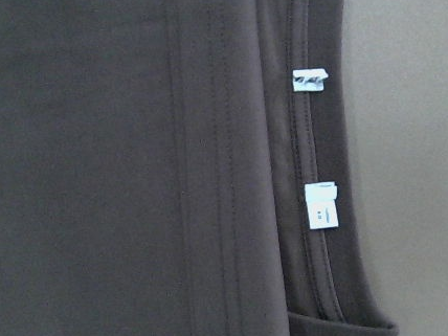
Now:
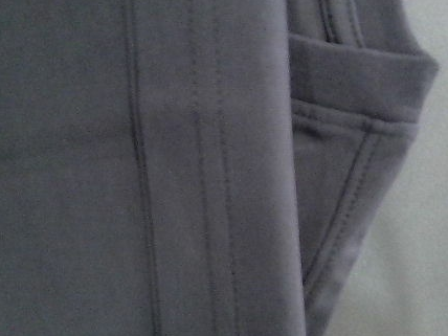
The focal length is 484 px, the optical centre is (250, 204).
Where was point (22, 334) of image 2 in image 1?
out of view
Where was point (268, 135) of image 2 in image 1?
out of view
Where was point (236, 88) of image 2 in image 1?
out of view
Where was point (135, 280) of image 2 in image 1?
out of view
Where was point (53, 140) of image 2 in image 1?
out of view
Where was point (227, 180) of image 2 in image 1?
out of view
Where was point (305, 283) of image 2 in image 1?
out of view
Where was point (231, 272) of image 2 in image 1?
out of view
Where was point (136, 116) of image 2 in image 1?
out of view
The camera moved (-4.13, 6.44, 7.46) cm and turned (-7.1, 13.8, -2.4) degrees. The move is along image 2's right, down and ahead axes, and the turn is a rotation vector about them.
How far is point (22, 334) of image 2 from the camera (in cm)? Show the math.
Match in image 1: out of view, so can't triangulate
Estimated depth ≈ 12.6 cm
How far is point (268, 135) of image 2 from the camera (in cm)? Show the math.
Match in image 1: out of view, so can't triangulate
Estimated depth ≈ 12.2 cm
